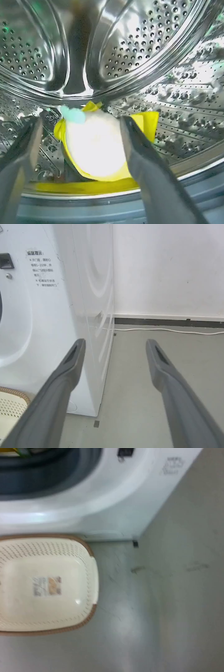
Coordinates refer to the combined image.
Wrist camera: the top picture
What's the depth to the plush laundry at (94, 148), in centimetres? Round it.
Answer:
18 centimetres
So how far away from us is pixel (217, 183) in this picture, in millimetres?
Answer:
176 millimetres
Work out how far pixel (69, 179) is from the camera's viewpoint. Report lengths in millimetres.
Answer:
200 millimetres
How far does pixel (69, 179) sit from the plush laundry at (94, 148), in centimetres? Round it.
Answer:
5 centimetres
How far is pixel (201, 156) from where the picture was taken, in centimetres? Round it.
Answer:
19 centimetres
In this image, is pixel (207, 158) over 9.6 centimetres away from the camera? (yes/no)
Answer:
yes
